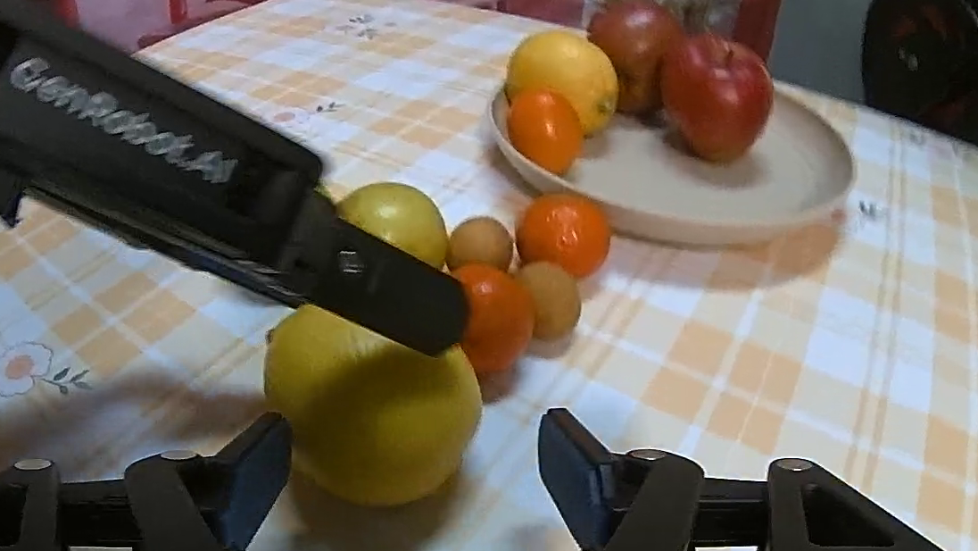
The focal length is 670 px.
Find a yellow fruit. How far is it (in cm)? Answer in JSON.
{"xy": [383, 418], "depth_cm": 13.9}
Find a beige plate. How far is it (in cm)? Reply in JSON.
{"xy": [794, 177], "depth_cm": 30.9}
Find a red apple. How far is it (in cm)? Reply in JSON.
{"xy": [715, 84], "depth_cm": 29.1}
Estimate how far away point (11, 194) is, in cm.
11.9
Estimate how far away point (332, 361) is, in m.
0.14
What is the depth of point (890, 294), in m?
0.24
